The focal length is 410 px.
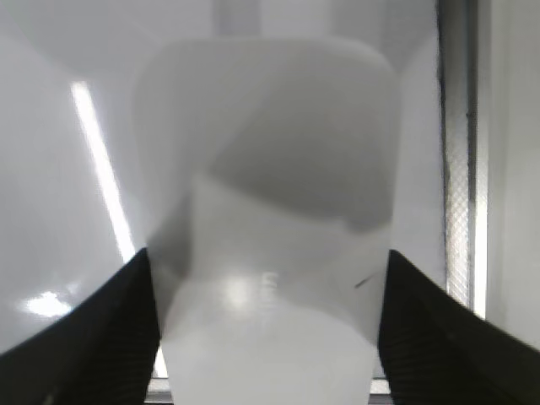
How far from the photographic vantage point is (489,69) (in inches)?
6.58

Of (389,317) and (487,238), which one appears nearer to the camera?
(389,317)

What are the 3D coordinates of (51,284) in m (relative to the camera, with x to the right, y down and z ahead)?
(-0.127, 0.056, 0.241)

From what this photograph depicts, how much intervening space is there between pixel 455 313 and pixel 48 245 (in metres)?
0.22

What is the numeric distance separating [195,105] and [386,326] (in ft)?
0.24

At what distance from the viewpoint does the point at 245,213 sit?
0.10 m

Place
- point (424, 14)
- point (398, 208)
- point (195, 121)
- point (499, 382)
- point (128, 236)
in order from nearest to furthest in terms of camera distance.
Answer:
1. point (499, 382)
2. point (195, 121)
3. point (424, 14)
4. point (398, 208)
5. point (128, 236)

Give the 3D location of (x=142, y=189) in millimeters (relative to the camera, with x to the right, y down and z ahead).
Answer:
(-65, 1, 207)

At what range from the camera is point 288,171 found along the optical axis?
96mm

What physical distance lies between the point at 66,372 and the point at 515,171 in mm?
188

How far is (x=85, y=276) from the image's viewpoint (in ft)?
0.77

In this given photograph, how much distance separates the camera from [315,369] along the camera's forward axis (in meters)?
0.12

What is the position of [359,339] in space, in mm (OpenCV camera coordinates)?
(24, 41, 113)

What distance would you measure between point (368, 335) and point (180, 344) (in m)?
0.05

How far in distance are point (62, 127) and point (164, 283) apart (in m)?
0.13

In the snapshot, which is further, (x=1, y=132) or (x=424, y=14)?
(x=1, y=132)

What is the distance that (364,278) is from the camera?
107 mm

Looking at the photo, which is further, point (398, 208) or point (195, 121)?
point (398, 208)

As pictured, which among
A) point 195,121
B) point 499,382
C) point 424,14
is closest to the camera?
point 499,382

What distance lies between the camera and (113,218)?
0.22 m

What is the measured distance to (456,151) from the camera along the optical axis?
17.7cm

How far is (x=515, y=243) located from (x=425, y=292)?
137 millimetres

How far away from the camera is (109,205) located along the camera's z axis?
21.3 centimetres
